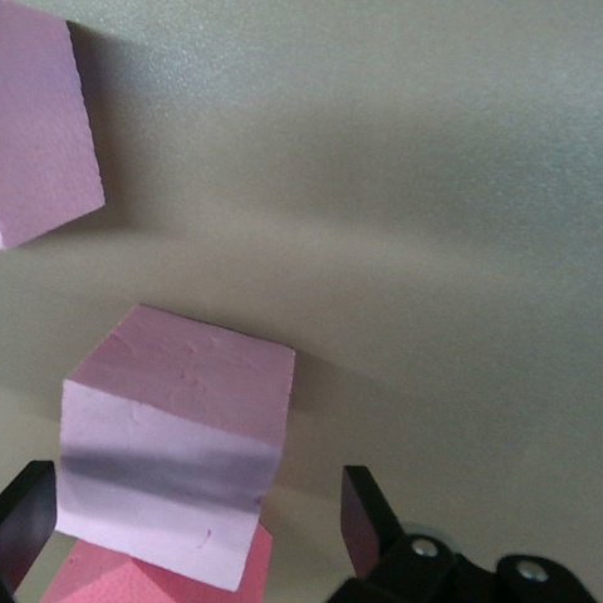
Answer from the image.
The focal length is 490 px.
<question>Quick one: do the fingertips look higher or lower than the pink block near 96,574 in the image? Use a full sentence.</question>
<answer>In the image, the fingertips appear higher than the pink block near 96,574.</answer>
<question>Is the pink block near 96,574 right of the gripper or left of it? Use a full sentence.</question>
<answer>To bring the tool in line with the pink block near 96,574, nudge it left.</answer>
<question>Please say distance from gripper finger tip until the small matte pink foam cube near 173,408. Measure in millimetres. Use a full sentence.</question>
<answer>Measured from the fingertips, the small matte pink foam cube near 173,408 is 45 millimetres away.</answer>
